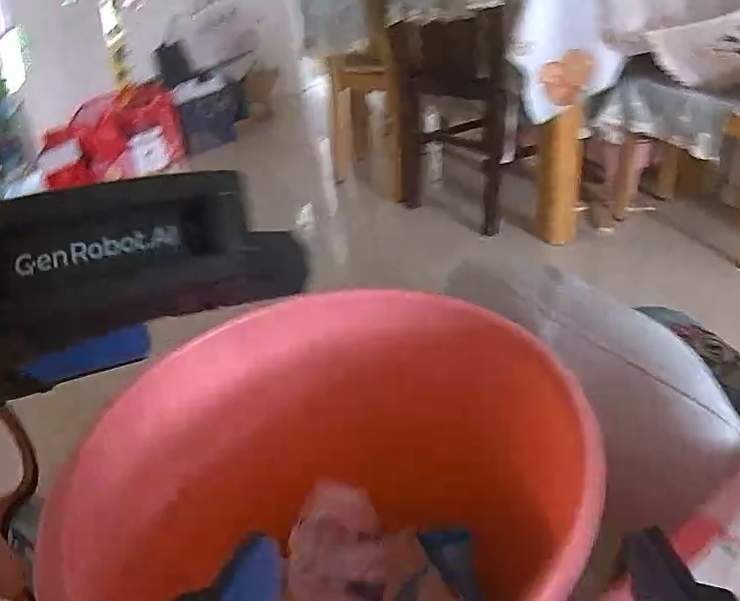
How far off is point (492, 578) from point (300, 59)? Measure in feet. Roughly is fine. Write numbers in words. Twelve feet.
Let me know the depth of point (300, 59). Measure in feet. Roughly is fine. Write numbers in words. Eleven feet.
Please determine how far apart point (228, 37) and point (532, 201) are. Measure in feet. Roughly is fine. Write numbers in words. Seven feet.
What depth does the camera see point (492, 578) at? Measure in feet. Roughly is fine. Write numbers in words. One foot.
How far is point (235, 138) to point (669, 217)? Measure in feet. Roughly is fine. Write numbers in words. Eight feet.
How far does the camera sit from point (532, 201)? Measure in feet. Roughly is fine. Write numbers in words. Five feet.
